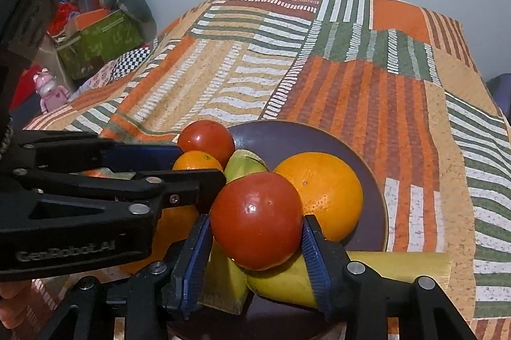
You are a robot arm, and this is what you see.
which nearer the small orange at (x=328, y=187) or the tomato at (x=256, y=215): the tomato
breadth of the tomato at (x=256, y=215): 1.6 inches
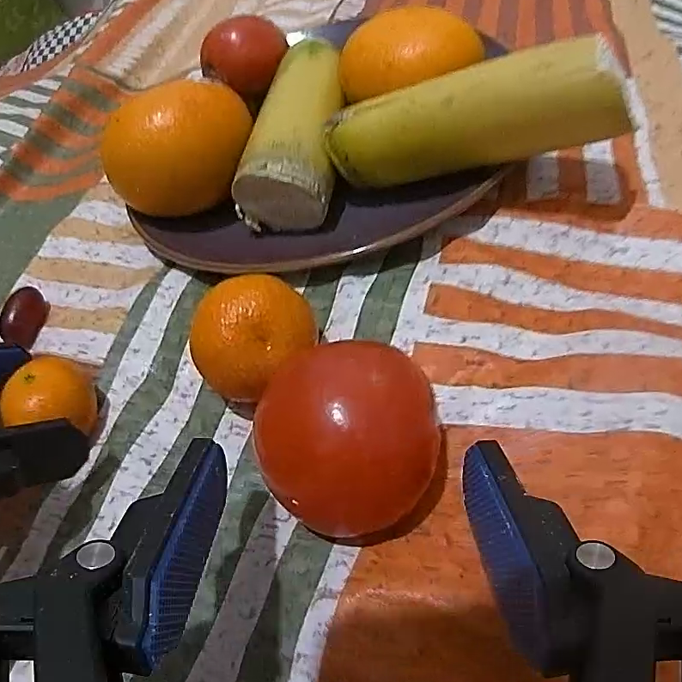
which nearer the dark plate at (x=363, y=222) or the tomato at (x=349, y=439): the tomato
